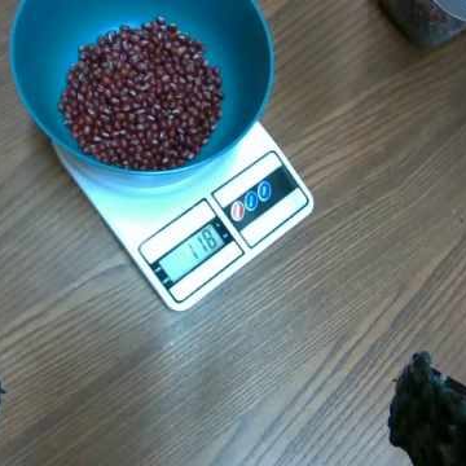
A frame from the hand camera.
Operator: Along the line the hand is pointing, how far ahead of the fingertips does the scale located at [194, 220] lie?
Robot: ~23.4 cm
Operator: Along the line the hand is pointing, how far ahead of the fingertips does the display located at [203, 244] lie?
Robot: ~22.5 cm
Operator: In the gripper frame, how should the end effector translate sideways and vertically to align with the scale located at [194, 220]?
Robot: 0.7 cm left / 6.5 cm down
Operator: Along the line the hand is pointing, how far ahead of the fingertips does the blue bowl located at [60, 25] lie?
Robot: ~26.0 cm
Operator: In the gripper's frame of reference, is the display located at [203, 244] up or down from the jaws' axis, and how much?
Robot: 8.1 cm down
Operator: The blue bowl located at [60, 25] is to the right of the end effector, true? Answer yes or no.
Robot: no
